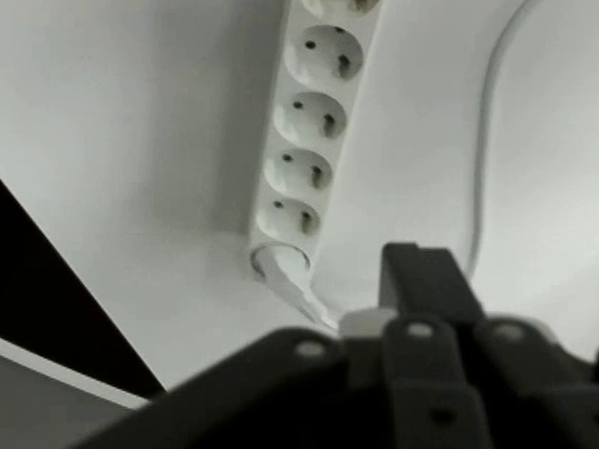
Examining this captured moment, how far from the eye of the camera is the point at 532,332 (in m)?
0.130

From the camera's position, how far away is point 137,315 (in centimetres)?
65.4

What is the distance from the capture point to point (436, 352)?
0.400ft

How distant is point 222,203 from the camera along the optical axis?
546 millimetres

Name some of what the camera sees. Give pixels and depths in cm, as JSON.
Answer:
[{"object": "power strip", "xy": [318, 86], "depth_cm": 42.2}]

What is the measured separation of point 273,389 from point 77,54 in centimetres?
39.1

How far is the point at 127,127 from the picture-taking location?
0.500m

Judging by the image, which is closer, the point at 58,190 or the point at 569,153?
the point at 569,153

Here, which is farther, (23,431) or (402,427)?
(23,431)

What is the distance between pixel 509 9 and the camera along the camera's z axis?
1.382 feet

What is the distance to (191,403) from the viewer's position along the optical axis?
106mm

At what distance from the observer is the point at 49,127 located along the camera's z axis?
1.652 ft

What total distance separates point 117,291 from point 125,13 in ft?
0.864

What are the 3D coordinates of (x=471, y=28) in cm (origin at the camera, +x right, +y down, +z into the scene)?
(9.3, -10.7, 43.2)

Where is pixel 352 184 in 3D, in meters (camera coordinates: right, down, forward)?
(0.035, -0.027, 0.526)

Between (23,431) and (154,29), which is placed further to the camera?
(23,431)

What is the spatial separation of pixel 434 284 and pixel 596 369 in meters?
0.034

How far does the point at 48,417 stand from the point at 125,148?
2.492 feet
